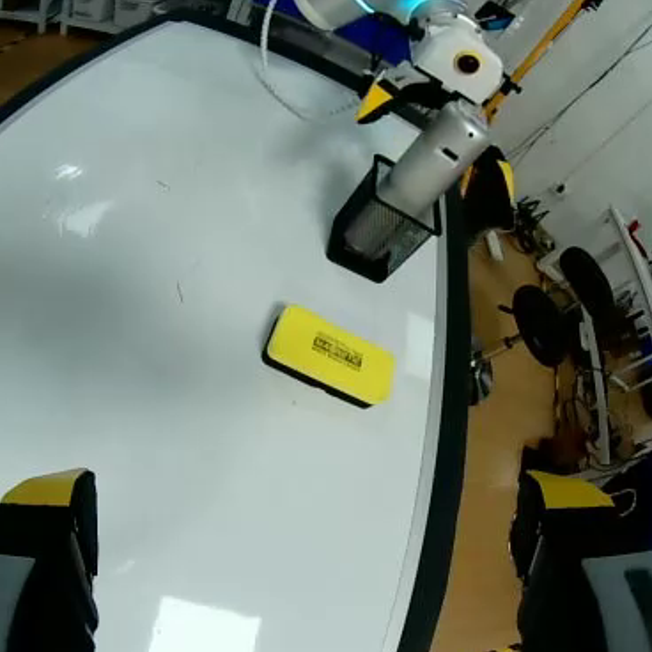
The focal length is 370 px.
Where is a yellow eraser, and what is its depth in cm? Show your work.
Location: (316, 351)
Opposite edges: (274, 330), (391, 388)
Size in pixels = √((391 − 274)² + (388 − 330)²) = 131 px
Real size ≈ 11.4 cm
Distance from the camera = focal length × real size ÷ size in pixels = 370 × 11.4 ÷ 131 = 32.2 cm
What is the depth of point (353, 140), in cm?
51.9
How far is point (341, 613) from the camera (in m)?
0.23
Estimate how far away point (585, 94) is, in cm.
160.7
